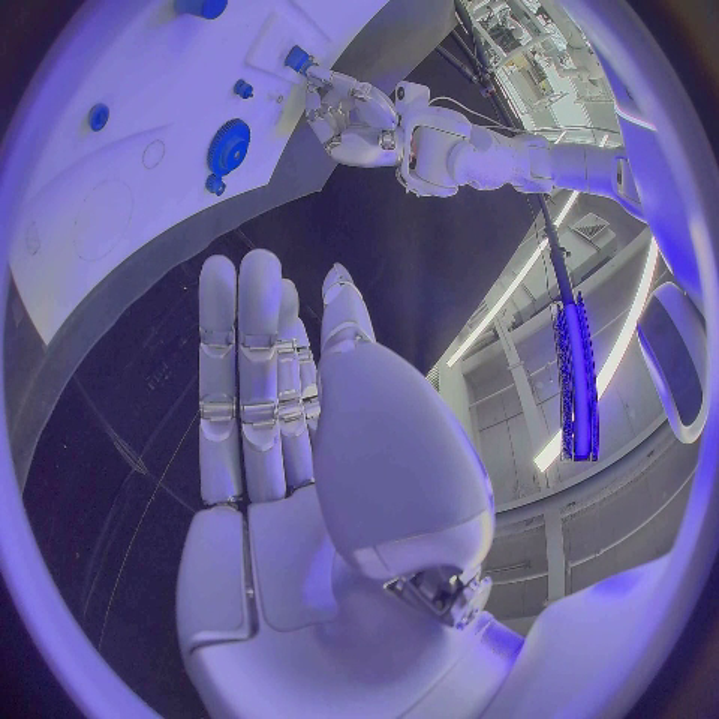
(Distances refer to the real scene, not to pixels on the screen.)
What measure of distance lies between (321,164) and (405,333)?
3.196 ft

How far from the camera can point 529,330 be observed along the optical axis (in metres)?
2.281

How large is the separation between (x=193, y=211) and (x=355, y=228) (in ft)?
2.901

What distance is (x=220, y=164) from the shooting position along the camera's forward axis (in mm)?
161

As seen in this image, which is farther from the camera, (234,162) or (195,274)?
(195,274)

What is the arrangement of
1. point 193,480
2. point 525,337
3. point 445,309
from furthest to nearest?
point 525,337, point 445,309, point 193,480

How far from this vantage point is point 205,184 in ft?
0.586

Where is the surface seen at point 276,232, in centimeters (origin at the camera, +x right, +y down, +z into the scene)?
(-37.5, -50.1, 88.8)

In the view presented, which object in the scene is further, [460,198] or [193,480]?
[460,198]

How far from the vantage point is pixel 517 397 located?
218.4cm

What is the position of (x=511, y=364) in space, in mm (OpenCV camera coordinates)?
(1963, 55, 2043)

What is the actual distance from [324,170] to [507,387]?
2.936 metres

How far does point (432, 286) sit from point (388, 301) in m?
0.283

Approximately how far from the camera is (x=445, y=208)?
0.934 metres

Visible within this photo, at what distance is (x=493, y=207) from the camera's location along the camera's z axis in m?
0.925

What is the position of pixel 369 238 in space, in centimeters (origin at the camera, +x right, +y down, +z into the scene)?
(8.9, -50.7, 99.3)

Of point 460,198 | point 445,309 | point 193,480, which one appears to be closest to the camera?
point 193,480

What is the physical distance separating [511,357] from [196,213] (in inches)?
114.67

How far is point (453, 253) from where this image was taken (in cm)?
106.1

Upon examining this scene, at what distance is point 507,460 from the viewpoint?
2000 millimetres

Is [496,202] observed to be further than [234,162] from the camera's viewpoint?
Yes

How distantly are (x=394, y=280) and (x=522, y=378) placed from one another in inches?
77.38

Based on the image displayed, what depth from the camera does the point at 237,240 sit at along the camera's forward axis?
0.783 metres
